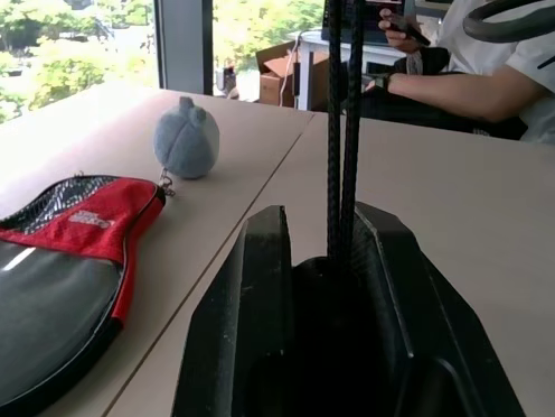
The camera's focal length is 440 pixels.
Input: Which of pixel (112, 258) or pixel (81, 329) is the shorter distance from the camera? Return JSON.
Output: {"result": "pixel (81, 329)"}
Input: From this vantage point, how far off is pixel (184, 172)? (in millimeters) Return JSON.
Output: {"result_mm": 441}
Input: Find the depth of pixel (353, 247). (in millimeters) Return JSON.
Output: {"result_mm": 84}
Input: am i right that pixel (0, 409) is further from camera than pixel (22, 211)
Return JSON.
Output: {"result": false}
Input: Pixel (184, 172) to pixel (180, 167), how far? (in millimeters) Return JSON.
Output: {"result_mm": 6}
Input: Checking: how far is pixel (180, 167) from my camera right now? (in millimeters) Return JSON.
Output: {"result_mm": 437}
